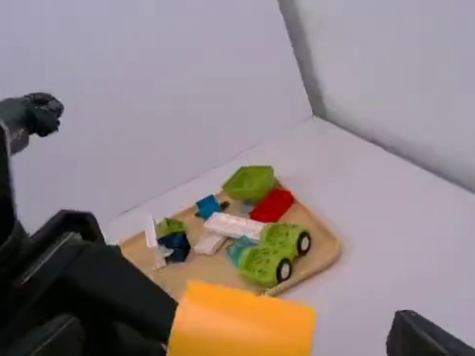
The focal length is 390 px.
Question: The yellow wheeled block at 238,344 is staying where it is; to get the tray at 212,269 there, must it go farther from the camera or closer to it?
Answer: closer

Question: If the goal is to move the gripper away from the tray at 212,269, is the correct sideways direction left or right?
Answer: right

